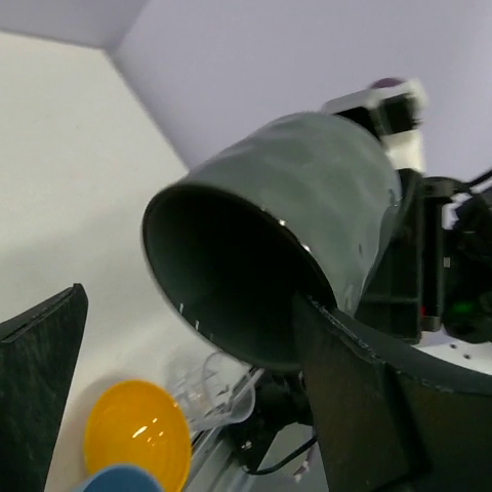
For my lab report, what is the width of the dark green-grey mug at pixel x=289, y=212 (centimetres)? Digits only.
7.2
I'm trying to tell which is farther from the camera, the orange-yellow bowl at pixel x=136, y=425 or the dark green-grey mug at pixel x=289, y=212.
orange-yellow bowl
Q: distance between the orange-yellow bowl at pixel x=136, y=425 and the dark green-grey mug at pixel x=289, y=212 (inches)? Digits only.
15.2
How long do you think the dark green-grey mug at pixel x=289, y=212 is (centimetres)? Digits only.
11.2
